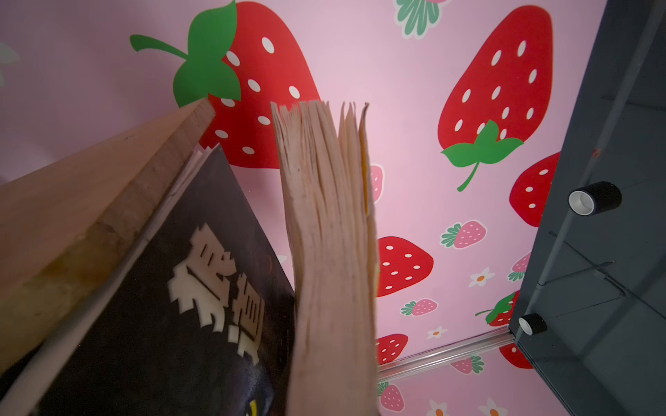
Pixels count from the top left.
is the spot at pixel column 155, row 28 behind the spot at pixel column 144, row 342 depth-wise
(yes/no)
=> Yes.
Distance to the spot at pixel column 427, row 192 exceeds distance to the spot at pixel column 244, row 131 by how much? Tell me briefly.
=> Around 9.4 centimeters, I think.
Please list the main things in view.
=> Books, a wooden board-like object, patterned pink wall, dark panel, black fixtures.
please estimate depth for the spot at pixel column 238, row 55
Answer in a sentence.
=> I'd say 25.2 centimeters.
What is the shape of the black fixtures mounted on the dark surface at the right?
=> Cylindrical.
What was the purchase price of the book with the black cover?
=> The photo cannot show that.
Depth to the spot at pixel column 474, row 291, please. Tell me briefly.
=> Roughly 56.8 centimeters from the viewpoint.
